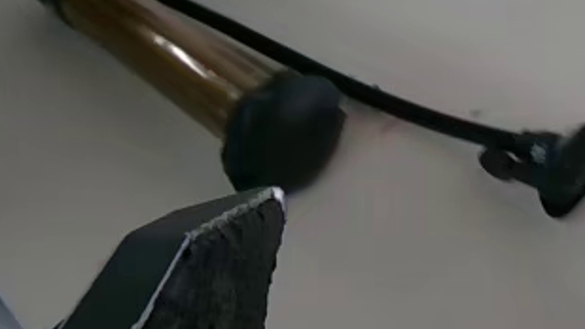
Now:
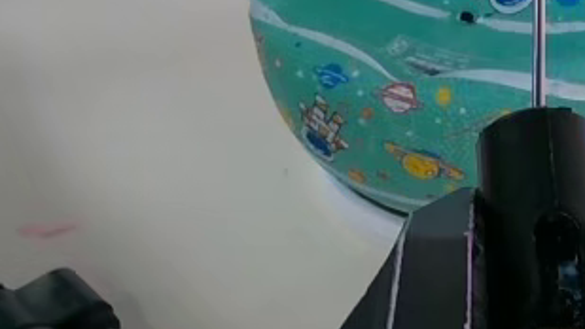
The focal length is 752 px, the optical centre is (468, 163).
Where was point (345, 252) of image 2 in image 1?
out of view
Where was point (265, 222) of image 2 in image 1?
out of view
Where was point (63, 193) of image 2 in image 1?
out of view
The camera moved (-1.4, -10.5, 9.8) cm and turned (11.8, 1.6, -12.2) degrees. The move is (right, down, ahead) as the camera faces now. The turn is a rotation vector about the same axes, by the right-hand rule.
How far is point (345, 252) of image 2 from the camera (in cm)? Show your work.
In image 1: out of view, so can't triangulate
Depth: about 30.1 cm
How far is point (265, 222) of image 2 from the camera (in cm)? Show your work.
In image 1: out of view, so can't triangulate
Depth: about 30.9 cm
